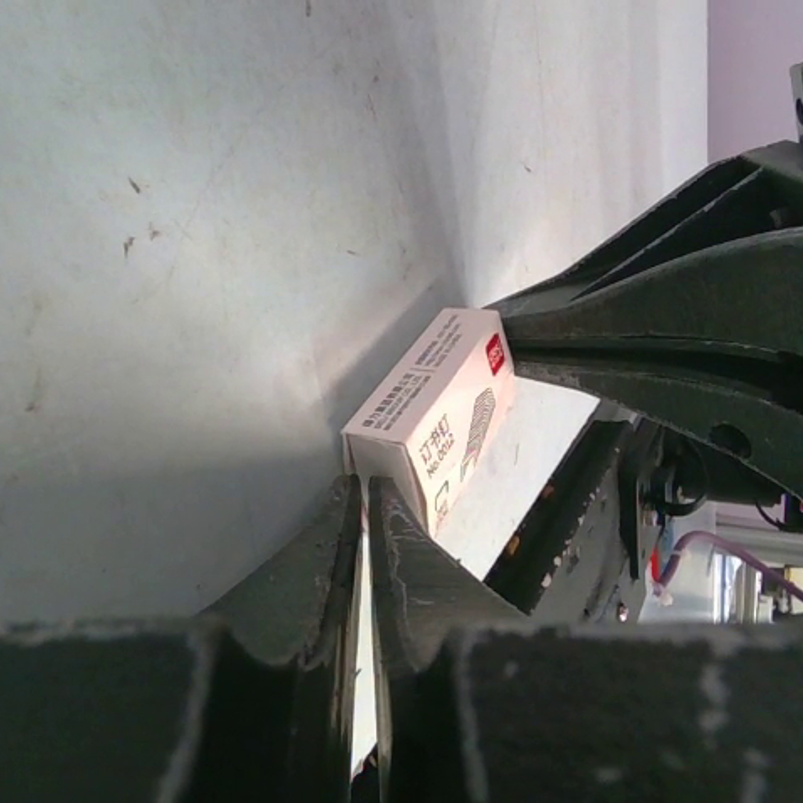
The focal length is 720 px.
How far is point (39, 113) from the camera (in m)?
0.090
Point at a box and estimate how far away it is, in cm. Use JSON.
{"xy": [417, 435], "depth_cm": 14.4}
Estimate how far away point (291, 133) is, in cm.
13.3
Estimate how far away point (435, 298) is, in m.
0.187
